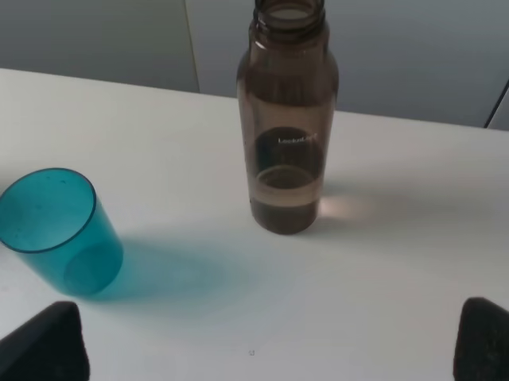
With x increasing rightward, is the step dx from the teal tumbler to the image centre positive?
yes
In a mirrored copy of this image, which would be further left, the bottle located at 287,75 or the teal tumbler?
the bottle
